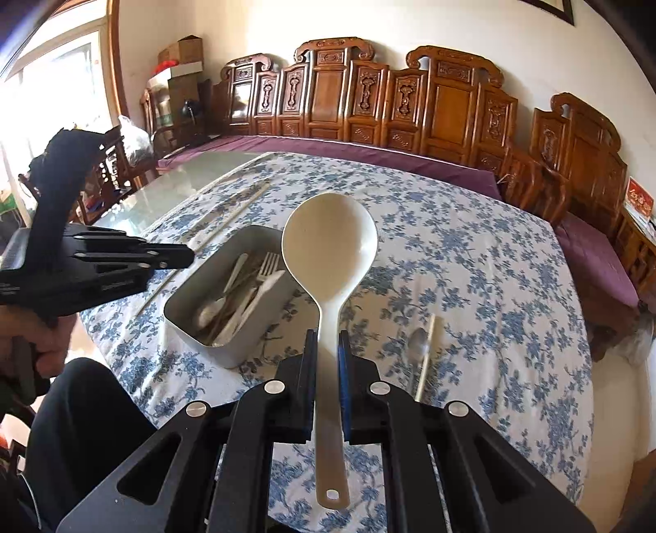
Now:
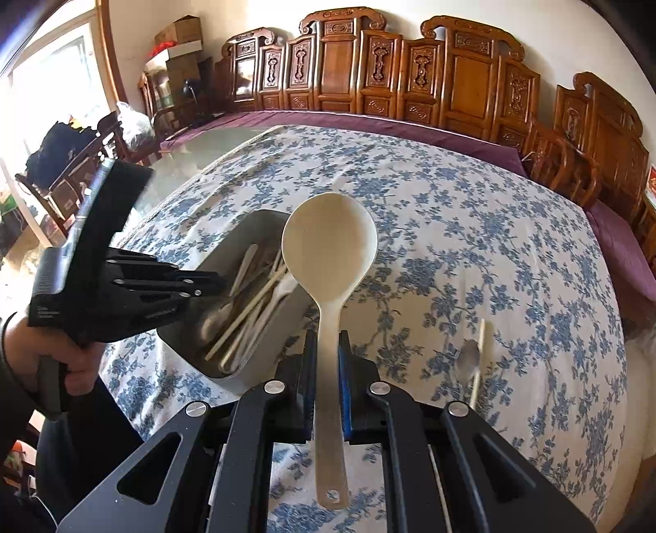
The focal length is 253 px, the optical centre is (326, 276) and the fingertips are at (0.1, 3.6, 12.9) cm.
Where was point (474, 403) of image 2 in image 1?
[424, 380]
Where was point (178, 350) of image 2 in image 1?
[178, 334]
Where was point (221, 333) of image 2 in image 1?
[215, 320]
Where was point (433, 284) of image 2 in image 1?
[391, 286]
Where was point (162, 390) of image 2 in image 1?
[162, 367]
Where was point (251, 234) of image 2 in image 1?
[243, 245]
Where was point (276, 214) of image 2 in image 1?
[265, 229]
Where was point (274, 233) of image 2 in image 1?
[262, 245]
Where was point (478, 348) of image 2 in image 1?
[428, 336]
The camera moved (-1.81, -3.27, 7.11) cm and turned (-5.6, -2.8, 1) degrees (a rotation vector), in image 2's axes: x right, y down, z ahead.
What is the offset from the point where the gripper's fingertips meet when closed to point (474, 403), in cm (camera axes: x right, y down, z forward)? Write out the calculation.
Match in image 1: (424, 380)
Lens distortion: too large to triangulate
Estimated depth ≈ 19.5 cm
Right of the camera ≈ 14.6 cm
Down from the camera ≈ 12.5 cm
From the fingertips = (right, down, depth) - fingertips = (14.6, 12.5, 19.5) - (0.1, 3.6, 12.9) = (14.5, 8.9, 6.6) cm
Between the fingers? no
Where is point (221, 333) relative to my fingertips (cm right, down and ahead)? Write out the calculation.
Match in image 1: (215, 320)
Lens distortion: small
With the camera's turn undone = (215, 320) rotated by (5.6, 2.8, -1) degrees = (231, 296)
Parallax in y = 296 - 333 = -37 px
Pixels from centre = 296 - 276 = 20 px
Depth = (focal length · move down - pixels from centre · move ahead) / parallax = (253 · (-3.27) - 20 · 7.11) / (-37) = (-827.31 - 142.2) / (-37) = -969.51 / (-37) = 26.2 cm
Right of the camera ≈ -11.8 cm
Down from the camera ≈ 6.3 cm
From the fingertips = (right, down, depth) - fingertips = (-11.8, 6.3, 26.2) - (0.1, 3.6, 12.9) = (-11.9, 2.7, 13.3) cm
Between the fingers? no
